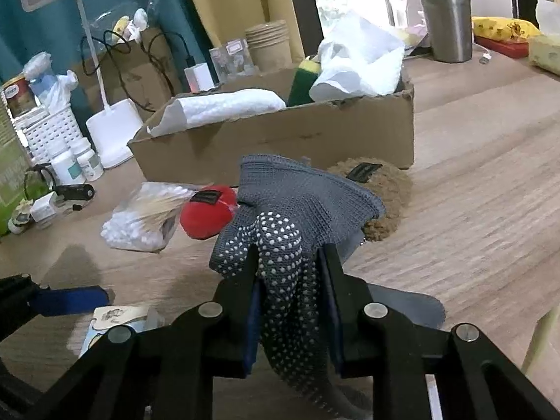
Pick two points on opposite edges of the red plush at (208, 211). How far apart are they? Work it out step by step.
Physical span ≈ 5.1 cm
Endpoints: (186, 233), (232, 188)
Span in pixels = √((232 - 186)² + (233 - 188)²) = 64 px
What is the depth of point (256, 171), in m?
0.148
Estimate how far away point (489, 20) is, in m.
0.430
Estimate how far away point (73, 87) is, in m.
0.415
